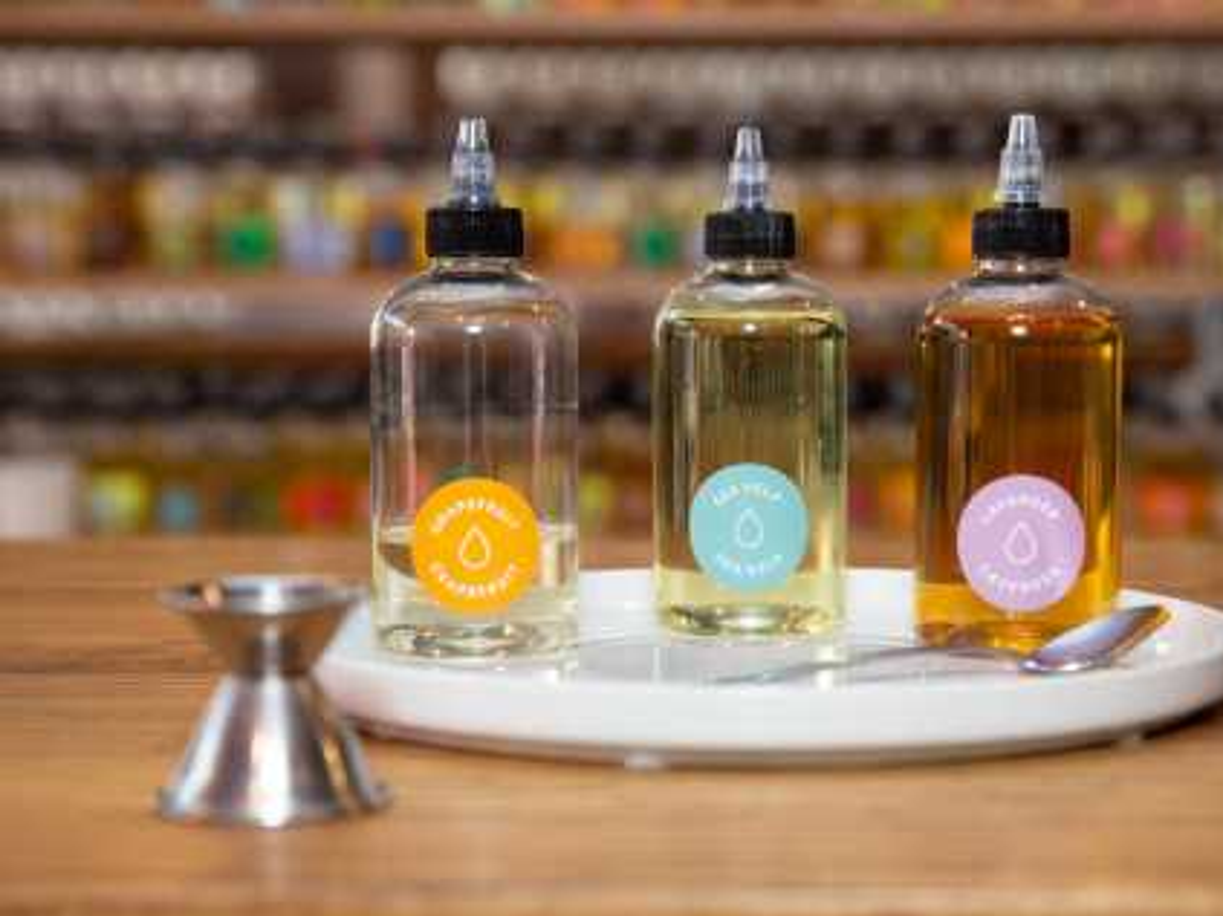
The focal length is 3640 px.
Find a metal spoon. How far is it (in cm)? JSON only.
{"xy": [1039, 663], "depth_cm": 116.9}
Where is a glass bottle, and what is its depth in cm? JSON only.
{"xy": [1016, 429], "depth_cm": 121.8}
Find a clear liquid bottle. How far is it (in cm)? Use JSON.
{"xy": [475, 437], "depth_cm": 122.5}
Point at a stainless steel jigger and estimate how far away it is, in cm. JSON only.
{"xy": [270, 709], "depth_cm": 101.6}
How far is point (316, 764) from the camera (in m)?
1.020
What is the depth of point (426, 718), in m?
1.099
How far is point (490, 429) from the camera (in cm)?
121.6
